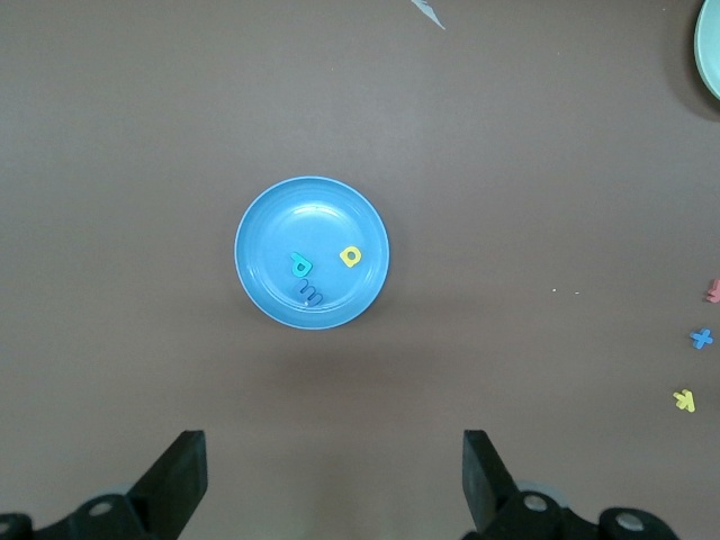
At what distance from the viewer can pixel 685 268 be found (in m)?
0.594

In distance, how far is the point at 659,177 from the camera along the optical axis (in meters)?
0.572

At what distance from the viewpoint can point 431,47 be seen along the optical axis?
54.0 cm

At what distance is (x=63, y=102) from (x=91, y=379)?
0.368 metres

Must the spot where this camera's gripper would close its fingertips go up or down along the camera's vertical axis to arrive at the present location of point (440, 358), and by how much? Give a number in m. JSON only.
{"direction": "down", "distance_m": 0.054}

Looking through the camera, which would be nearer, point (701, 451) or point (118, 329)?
point (118, 329)

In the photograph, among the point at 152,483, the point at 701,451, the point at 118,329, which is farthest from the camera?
the point at 701,451

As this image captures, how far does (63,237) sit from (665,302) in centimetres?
82.2

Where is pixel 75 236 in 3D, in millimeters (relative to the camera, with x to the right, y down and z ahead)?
(-380, -50, 571)

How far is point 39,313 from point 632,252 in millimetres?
811

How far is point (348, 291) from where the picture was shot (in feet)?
1.907

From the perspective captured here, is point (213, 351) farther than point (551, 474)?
No

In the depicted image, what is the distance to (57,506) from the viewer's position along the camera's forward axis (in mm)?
638

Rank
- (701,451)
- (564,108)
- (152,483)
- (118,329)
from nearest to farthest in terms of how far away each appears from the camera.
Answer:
(152,483) → (564,108) → (118,329) → (701,451)

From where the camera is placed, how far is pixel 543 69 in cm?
54.6

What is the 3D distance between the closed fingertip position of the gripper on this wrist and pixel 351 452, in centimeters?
50.6

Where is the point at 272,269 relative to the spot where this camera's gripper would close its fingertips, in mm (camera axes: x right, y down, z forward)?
(-109, -69, 410)

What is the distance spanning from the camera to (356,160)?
0.562m

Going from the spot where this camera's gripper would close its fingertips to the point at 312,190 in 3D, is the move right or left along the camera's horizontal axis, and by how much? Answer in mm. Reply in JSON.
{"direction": "left", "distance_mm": 55}

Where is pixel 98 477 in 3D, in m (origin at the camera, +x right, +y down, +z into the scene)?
(-0.387, 0.296, 0.631)

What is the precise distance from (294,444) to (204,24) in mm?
570

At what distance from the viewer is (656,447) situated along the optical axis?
63.9 cm

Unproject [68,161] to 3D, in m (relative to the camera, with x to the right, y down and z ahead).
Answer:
(-0.379, -0.146, 0.555)

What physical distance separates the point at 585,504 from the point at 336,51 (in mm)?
734

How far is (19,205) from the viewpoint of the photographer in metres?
0.563

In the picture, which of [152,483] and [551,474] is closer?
[152,483]

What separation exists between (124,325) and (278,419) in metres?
0.248
